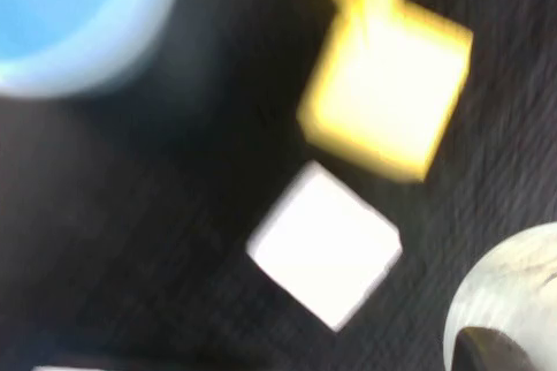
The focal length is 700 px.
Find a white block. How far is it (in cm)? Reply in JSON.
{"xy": [325, 245], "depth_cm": 22.1}
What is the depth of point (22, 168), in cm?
24.7
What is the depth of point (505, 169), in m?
0.247
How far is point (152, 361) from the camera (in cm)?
24.6
